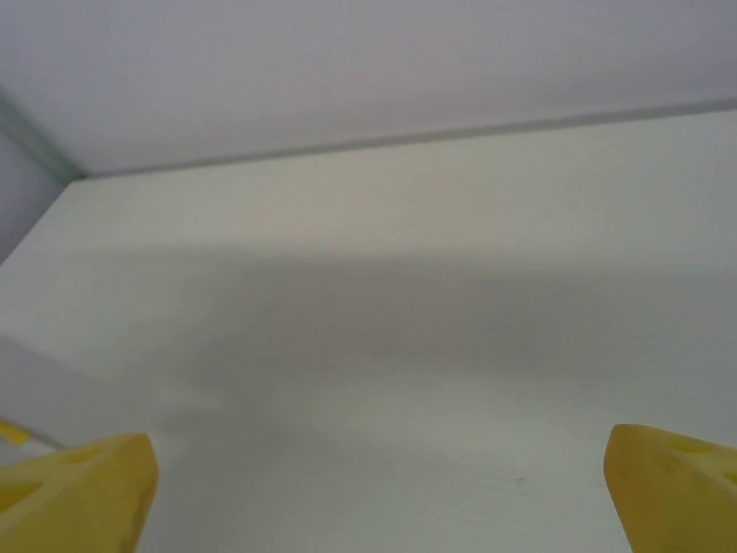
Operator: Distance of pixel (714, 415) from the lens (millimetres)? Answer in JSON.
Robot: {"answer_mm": 256}
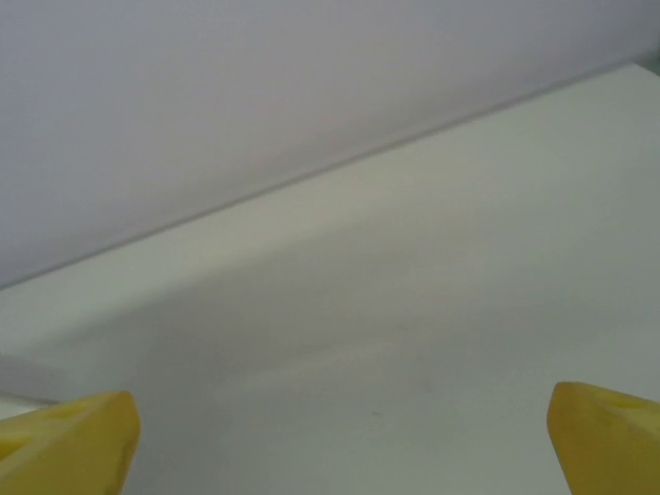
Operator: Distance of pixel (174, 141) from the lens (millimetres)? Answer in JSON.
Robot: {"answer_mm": 510}
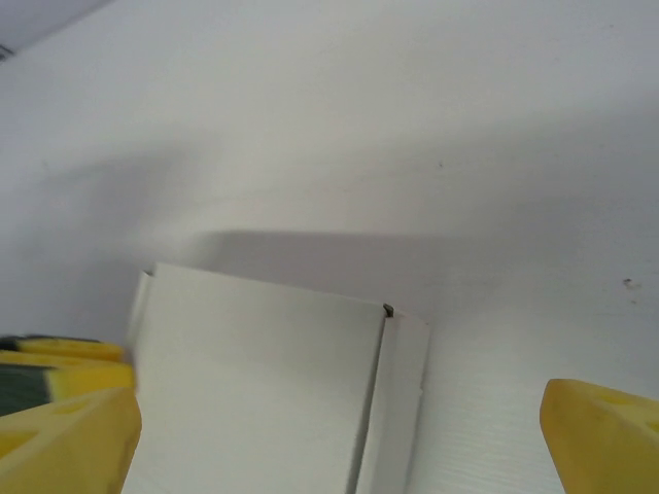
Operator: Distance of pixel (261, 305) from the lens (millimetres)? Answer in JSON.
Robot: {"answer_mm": 163}
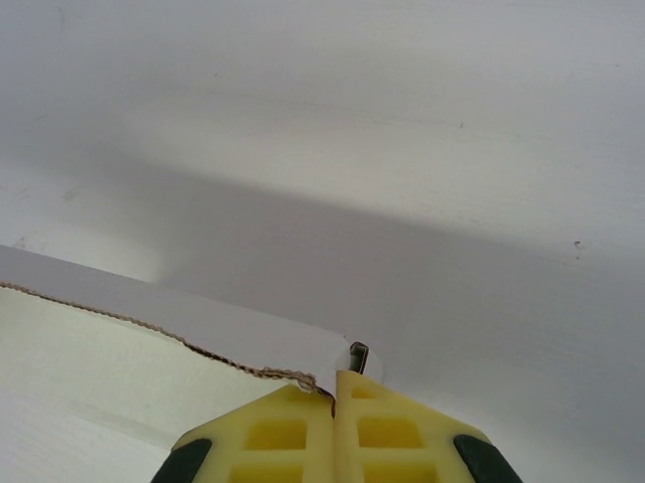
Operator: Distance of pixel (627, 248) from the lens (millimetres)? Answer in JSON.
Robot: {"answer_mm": 194}
